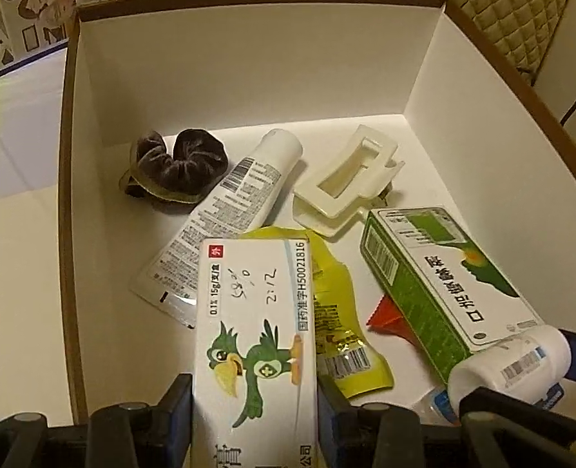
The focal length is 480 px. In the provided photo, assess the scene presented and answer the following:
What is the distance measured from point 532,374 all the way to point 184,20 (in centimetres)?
25.3

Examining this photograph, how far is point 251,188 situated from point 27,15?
0.839 ft

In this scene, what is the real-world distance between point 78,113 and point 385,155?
197 mm

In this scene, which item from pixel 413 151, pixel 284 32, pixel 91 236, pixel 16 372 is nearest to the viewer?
pixel 91 236

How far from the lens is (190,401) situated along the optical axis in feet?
0.438

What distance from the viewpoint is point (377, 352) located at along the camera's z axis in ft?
0.847

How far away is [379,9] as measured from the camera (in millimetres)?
294

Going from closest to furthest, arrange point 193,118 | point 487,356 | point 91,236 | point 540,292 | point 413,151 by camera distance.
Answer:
point 487,356, point 91,236, point 540,292, point 193,118, point 413,151

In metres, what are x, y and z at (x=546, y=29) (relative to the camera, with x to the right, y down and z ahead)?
(0.404, -0.323, 0.624)

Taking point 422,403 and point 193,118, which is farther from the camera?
point 193,118

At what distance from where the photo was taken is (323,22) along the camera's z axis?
0.958 ft

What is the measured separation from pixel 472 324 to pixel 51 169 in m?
0.287

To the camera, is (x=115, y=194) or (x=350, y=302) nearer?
(x=350, y=302)

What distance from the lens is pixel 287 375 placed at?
140mm

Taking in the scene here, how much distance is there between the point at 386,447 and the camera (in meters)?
0.082

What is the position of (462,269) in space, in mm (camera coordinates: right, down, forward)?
(93, 18, 246)

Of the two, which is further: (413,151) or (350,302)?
(413,151)

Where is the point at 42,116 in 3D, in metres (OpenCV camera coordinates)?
(-0.191, -0.096, 0.338)

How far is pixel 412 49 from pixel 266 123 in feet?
0.403

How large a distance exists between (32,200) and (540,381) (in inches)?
12.17

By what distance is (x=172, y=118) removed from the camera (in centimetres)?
32.3

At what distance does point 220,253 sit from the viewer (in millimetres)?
160

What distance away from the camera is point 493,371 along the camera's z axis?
0.469 ft
